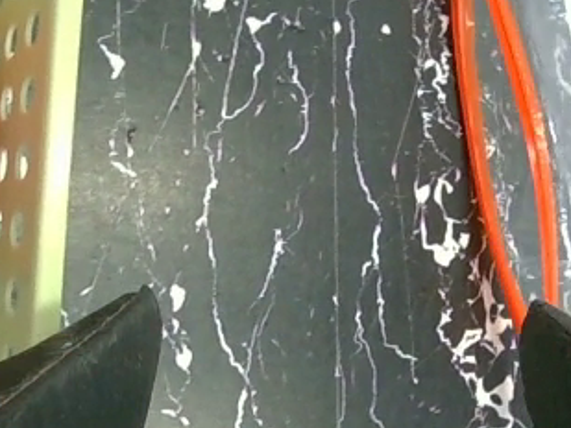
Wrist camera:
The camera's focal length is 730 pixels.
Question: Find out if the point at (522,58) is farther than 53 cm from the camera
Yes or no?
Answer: No

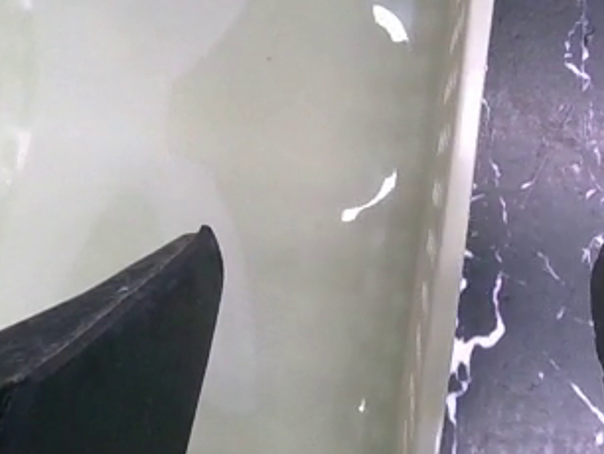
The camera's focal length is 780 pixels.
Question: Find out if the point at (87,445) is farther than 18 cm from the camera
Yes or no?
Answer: No

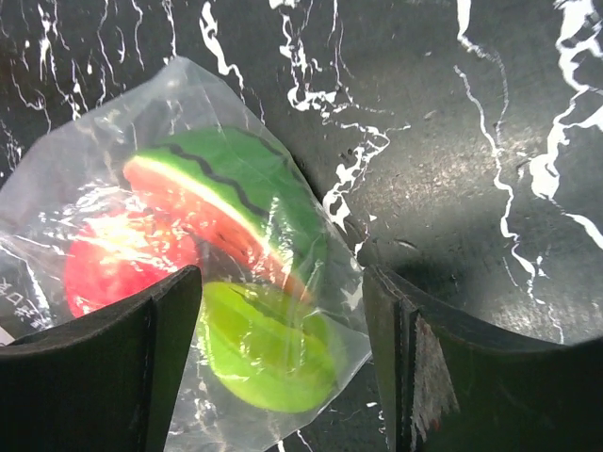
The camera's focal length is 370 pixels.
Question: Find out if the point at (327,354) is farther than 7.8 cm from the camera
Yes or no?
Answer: Yes

